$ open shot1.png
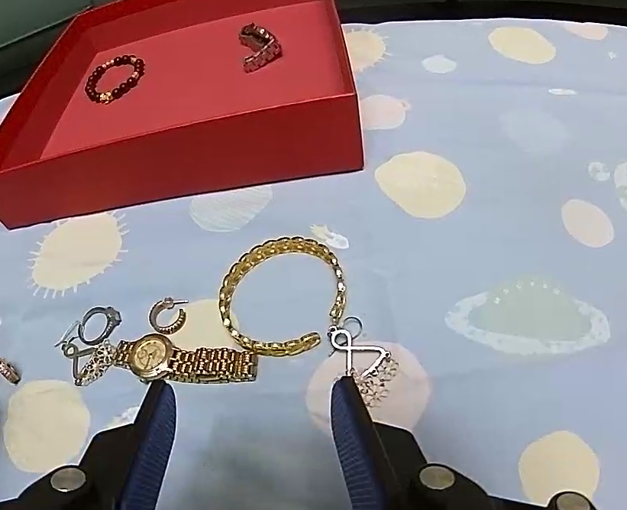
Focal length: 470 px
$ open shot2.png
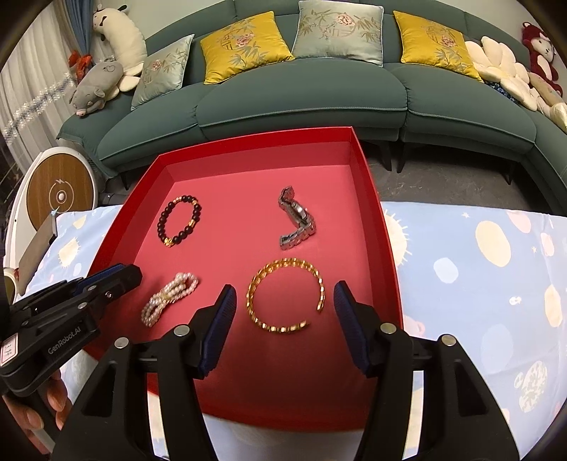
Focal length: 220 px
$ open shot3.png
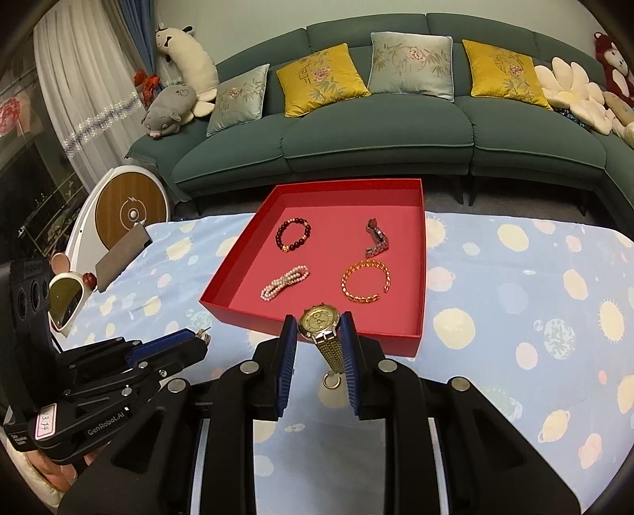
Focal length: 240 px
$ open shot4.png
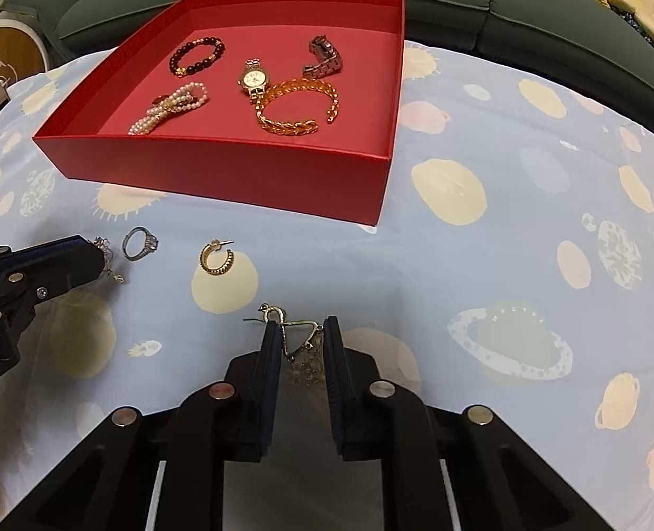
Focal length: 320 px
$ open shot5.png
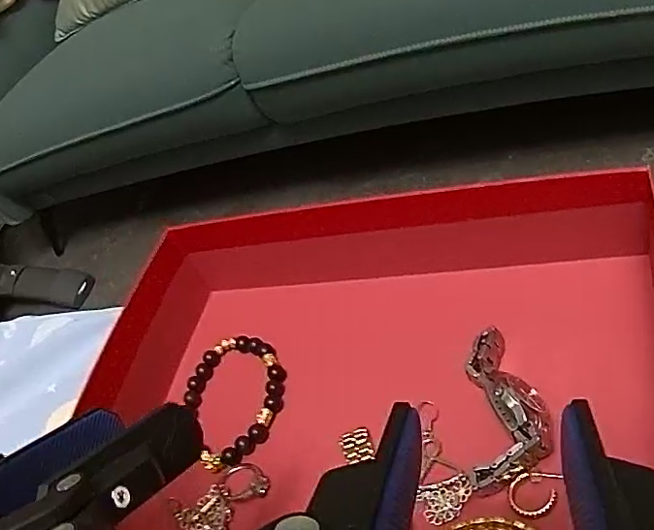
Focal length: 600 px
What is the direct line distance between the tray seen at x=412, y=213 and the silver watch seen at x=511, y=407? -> Around 97 millimeters.
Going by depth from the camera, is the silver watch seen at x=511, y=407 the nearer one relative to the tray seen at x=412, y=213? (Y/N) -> Y.
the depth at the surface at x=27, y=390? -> Around 354 millimeters.
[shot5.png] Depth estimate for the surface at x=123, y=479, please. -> Around 133 millimeters.
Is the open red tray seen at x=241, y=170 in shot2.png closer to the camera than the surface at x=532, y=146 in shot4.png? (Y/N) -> N.
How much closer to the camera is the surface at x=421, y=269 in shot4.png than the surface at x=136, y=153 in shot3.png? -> 897 millimeters.
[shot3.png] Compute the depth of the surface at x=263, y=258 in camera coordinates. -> Around 357 millimeters.
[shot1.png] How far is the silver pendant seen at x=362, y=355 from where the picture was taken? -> Around 189 millimeters.
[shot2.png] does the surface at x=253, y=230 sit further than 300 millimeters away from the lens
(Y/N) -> N.
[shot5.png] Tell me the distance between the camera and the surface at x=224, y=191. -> Around 1225 millimeters.
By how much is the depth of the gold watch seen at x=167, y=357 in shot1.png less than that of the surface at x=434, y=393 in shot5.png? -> 35 millimeters.
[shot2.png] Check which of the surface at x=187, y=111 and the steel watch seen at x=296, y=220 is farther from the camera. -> The surface at x=187, y=111.
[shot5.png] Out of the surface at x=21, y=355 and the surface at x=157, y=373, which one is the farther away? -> The surface at x=21, y=355.
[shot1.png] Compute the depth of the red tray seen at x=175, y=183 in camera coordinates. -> Around 250 millimeters.
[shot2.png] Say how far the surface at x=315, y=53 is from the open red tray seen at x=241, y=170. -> Around 878 millimeters.
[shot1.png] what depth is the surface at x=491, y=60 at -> Around 298 millimeters.
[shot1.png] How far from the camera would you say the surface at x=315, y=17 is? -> Around 367 millimeters.
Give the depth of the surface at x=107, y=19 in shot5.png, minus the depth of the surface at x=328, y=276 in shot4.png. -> 962 millimeters.
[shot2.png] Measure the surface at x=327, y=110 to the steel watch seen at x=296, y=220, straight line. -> Around 528 millimeters.
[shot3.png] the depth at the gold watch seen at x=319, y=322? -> Around 123 millimeters.
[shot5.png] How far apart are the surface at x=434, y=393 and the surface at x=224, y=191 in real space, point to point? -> Around 1043 millimeters.
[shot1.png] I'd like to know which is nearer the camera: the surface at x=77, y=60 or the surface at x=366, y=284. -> The surface at x=366, y=284.
